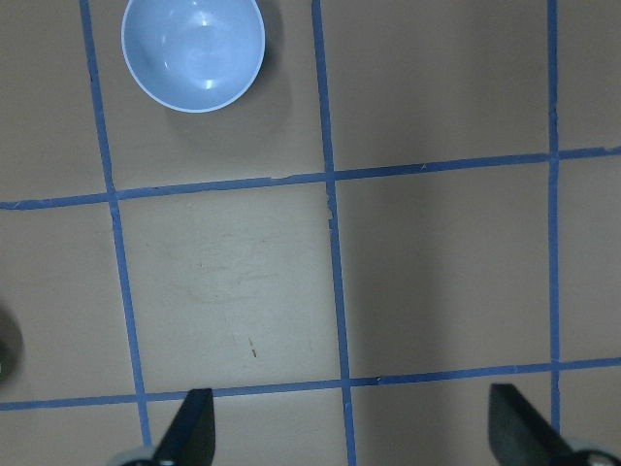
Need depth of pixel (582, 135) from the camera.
479mm

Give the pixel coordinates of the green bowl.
not in frame

